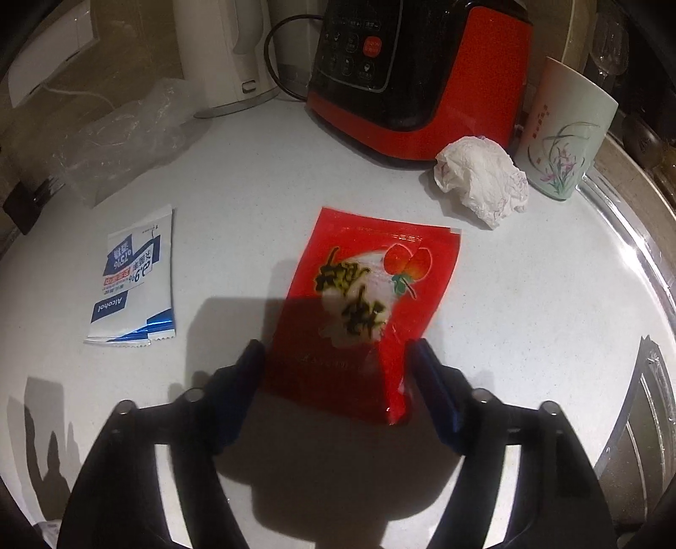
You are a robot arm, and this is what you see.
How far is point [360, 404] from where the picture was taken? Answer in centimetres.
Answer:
About 11.0 centimetres.
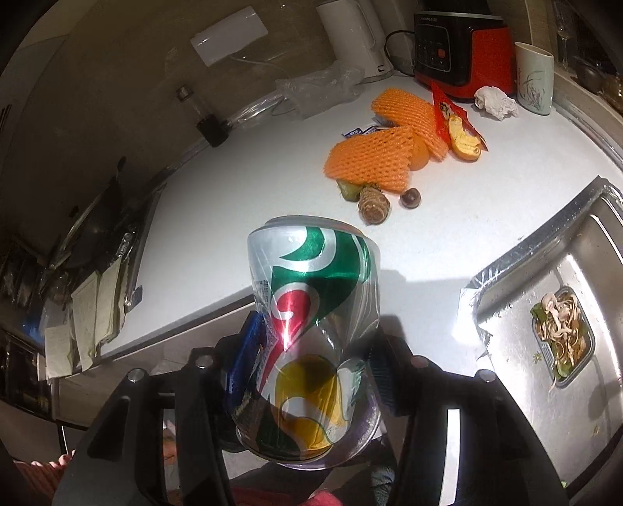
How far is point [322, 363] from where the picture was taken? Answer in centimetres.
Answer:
About 8.7 centimetres.
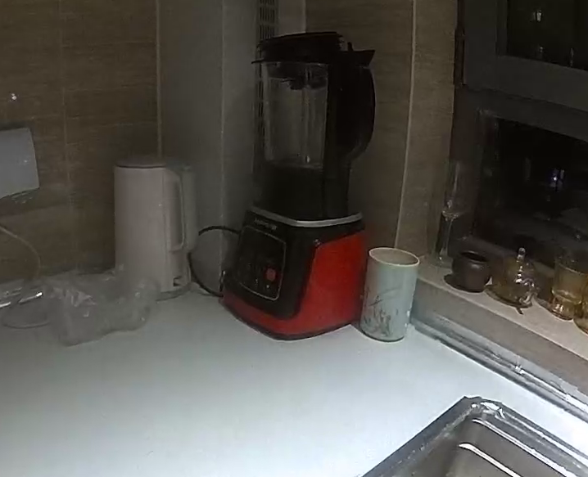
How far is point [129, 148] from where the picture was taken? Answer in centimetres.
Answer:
About 97.6 centimetres.
